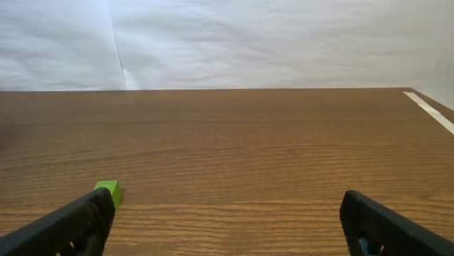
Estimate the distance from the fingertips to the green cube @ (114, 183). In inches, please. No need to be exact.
10
